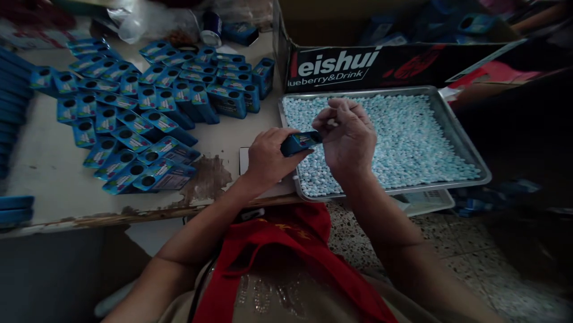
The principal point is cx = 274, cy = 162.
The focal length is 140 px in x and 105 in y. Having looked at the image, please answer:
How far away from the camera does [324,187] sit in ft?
1.13

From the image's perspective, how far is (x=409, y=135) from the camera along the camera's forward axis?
0.41 m

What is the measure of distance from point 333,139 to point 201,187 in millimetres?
329

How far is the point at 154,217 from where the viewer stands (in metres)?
0.32

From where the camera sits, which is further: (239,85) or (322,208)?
(322,208)

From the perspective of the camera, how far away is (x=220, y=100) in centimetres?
34.1

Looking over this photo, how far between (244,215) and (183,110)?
398 millimetres

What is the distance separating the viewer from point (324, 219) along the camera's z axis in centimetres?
43.8

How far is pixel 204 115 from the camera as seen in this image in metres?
0.35

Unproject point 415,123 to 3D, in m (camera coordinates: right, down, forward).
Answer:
(0.423, -0.157, 0.431)

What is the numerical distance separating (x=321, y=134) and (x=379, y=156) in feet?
0.75

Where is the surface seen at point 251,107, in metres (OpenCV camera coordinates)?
(-0.064, -0.203, 0.397)

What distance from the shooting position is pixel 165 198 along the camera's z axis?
34.1 centimetres

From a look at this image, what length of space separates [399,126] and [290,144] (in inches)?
15.75

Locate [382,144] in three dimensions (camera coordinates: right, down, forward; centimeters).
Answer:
(29.4, -6.7, 39.1)

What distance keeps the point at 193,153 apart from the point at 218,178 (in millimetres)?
100

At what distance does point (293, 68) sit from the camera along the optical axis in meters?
0.33

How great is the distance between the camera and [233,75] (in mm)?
344

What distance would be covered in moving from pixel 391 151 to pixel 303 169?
0.26m
